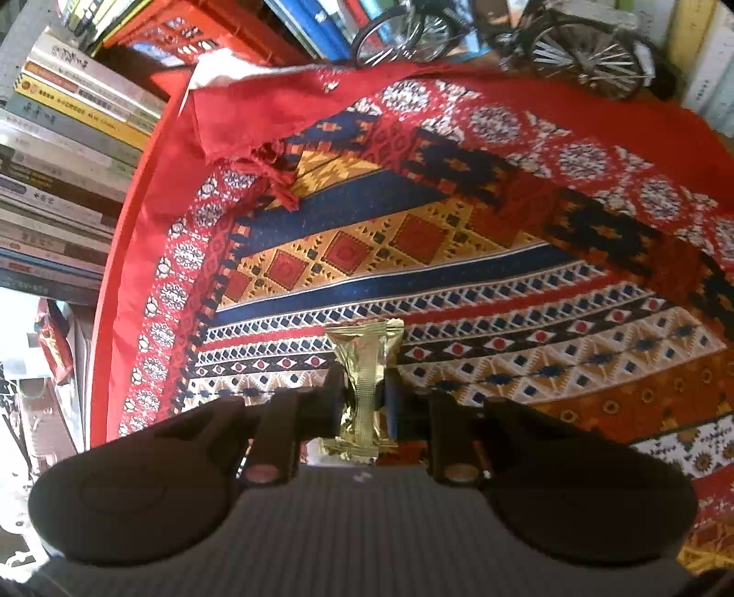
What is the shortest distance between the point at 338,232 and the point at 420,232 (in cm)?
5.0

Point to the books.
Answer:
(60,151)

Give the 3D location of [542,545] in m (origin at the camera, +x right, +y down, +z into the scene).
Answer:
(0.027, 0.038, 0.036)

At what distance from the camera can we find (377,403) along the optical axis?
0.414 feet

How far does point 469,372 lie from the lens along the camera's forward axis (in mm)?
166

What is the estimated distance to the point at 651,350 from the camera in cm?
12.5

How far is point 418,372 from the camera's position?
17.8 cm

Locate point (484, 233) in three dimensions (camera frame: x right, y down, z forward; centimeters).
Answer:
(6.3, -3.1, 16.9)

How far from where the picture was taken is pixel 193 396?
0.252 m

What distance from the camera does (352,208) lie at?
0.202 m

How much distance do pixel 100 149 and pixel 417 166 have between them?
35.7 cm

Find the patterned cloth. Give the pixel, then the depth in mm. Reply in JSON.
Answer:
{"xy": [458, 257], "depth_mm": 174}

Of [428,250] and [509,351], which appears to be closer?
[509,351]

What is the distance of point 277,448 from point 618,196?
18.4cm

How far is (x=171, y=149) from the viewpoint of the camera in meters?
0.238

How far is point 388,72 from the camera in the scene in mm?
176

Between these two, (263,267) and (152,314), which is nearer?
(263,267)

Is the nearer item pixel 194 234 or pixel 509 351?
pixel 509 351
